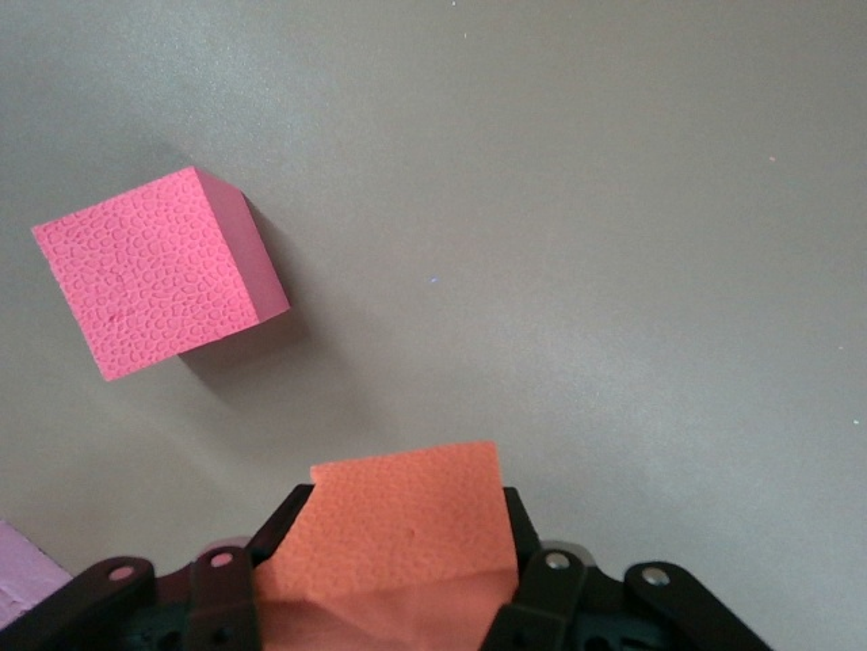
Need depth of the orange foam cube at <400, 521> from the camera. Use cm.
About 12.0 centimeters

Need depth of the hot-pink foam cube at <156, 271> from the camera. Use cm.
About 18.6 centimeters

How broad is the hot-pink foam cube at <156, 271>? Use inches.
About 3.1 inches

